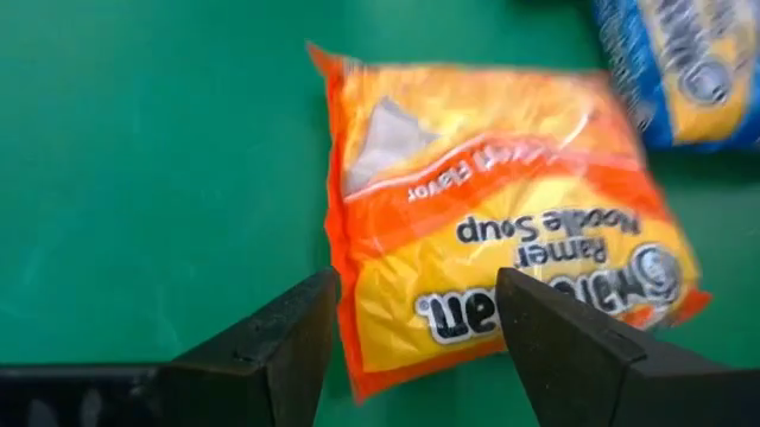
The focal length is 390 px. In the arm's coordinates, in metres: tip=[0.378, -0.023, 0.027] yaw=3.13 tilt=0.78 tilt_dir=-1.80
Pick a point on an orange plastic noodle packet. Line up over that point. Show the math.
Orange plastic noodle packet: at (489, 178)
Spot straight below the gripper: (418, 284)
Offset right in the picture: about 0.024 m
Offset up in the picture: about 0.033 m
Picture right, in the arm's axes = (cos(yaw), sin(yaw)) = (cos(3.13), sin(3.13)) = (-1.000, 0.012)
Picture up, in the arm's axes = (-sin(yaw), cos(yaw)) = (-0.012, -1.000)
Move = offset right * picture right + offset up * picture up = 0.024 * (-1.000, 0.012) + 0.033 * (-0.012, -1.000) = (-0.024, -0.033) m
Goal = tip + move = (0.378, -0.023) + (-0.024, -0.033) = (0.354, -0.056) m
Length of the move = sqrt((-0.024)^2 + (-0.033)^2) = 0.041 m
Lined up already (within 0.02 m)? 0.041 >= 0.02, so no
